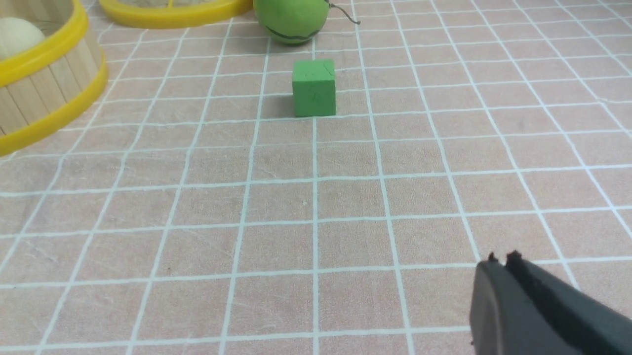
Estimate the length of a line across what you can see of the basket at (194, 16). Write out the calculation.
Real size ~ 16.0 cm
Edges: (106, 14), (240, 14)
Size in pixels = 240 - 106 = 134 px
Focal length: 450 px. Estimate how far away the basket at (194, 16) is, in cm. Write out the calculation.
Depth = focal length * real size / size in pixels = 450 * 16.0 / 134 = 53.7 cm
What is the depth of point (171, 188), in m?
0.323
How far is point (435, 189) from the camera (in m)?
0.311
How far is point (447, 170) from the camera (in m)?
0.324
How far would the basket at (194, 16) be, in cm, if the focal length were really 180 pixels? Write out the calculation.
Depth = focal length * real size / size in pixels = 180 * 16.0 / 134 = 21.5 cm
